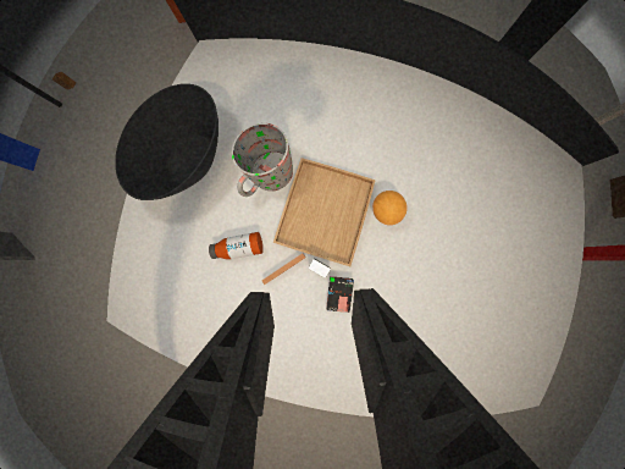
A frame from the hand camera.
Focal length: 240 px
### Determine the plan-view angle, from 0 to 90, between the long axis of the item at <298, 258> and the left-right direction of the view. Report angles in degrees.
34°

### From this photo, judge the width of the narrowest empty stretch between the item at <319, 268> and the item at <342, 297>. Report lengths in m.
0.01 meters

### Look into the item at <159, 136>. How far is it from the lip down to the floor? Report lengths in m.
0.13 meters

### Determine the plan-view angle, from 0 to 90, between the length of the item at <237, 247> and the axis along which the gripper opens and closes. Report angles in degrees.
9°

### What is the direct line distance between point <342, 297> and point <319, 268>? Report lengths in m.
0.08 meters

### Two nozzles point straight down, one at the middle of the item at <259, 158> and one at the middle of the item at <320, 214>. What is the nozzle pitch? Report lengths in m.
0.14 meters

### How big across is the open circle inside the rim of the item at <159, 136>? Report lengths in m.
0.24 meters

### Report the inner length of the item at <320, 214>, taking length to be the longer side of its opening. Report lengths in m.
0.17 meters

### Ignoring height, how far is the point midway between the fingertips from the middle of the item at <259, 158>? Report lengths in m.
0.21 meters

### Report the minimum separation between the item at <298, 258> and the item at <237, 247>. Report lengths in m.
0.04 meters

